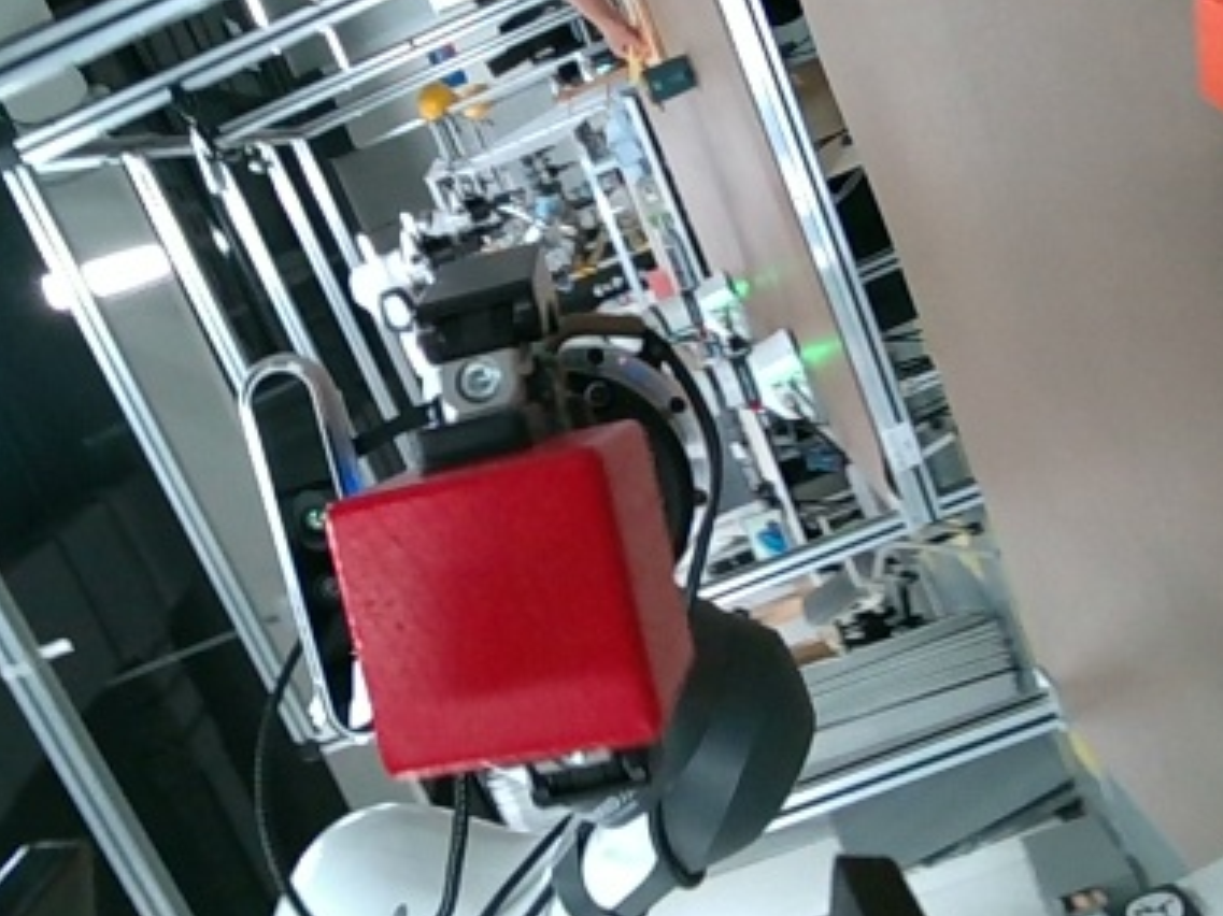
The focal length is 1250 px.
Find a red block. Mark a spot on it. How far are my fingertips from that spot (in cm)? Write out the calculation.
Where the fingertips would meet: pixel (471, 879), depth ≈ 16.4 cm
Red block: pixel (505, 601), depth ≈ 23.9 cm
Forward = object depth − fingertip depth = 23.9 − 16.4 = 7.5 cm
Right of the fingertips ≈ 0.2 cm
Down from the fingertips ≈ -2.6 cm
Total distance = √(forward² + right² + down²) = √(7.5² + 0.2² + (-2.6)²) = 7.9 cm
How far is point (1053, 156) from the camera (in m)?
0.841
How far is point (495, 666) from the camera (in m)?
0.239
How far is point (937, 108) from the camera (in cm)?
105.2
